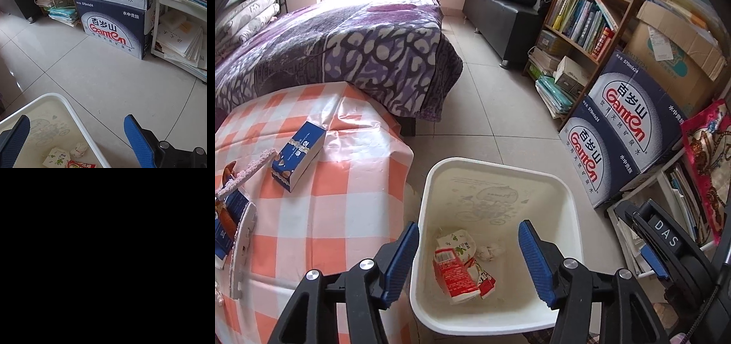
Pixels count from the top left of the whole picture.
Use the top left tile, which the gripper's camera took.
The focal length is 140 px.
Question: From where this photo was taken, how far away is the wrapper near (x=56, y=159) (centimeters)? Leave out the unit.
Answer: 37.7

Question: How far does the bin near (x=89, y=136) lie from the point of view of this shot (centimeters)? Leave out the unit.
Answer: 19.5

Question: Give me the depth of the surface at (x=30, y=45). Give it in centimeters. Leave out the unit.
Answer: 78.3

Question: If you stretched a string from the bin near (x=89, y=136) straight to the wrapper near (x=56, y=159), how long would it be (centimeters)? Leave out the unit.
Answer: 27.2

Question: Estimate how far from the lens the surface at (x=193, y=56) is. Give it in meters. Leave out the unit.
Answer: 0.451

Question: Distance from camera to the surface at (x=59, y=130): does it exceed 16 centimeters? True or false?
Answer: True.

